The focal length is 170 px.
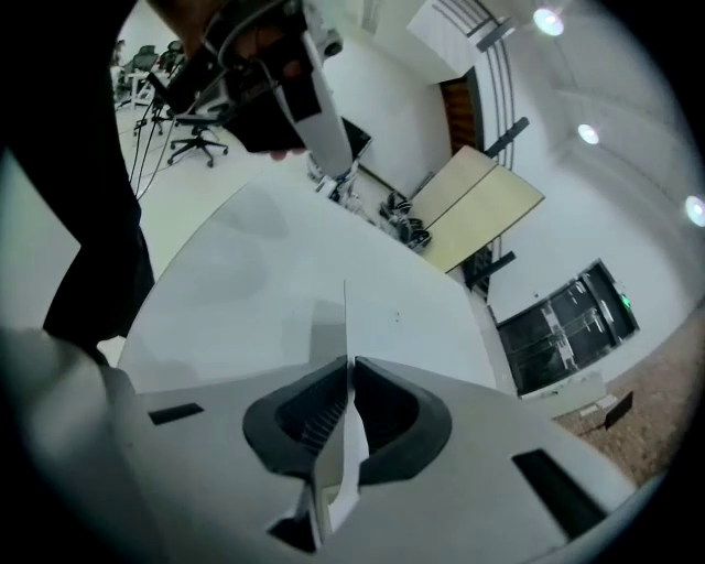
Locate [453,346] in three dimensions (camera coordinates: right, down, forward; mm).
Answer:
(188, 128, 268)

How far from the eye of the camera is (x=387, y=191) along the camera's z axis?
3796mm

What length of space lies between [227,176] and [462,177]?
122.85 inches

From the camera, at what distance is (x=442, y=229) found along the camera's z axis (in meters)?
2.273

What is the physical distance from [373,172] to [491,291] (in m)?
4.586

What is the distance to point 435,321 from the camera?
0.917ft

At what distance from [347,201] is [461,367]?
1585 mm

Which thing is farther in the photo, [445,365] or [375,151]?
[375,151]

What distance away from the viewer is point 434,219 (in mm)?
2434

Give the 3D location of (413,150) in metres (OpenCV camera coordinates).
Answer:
(1.473, -3.060, 3.267)

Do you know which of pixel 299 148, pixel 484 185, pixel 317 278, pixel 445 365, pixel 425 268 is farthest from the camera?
pixel 484 185

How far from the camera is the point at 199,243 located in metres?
0.133

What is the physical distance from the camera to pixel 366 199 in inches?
105.50

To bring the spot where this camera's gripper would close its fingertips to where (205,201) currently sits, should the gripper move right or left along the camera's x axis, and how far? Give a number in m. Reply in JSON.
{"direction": "left", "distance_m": 1.140}

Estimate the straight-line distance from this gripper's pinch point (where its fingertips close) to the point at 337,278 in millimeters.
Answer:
118

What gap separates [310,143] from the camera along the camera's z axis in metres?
0.096

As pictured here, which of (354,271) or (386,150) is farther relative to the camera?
(386,150)

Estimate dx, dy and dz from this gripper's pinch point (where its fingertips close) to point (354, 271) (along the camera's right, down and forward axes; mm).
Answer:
(10, -62, 128)

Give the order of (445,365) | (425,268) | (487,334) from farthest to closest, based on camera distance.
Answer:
(487,334) → (425,268) → (445,365)

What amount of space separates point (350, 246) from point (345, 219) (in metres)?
0.067

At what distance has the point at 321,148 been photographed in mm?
99

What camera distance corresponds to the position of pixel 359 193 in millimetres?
2689

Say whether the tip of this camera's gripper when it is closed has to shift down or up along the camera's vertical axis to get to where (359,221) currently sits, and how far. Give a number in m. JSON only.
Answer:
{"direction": "up", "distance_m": 0.165}

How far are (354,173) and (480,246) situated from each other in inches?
73.02

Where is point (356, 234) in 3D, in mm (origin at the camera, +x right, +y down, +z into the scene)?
(7, -79, 291)

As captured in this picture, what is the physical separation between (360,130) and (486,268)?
4004 mm

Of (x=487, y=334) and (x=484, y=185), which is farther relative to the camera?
(x=487, y=334)
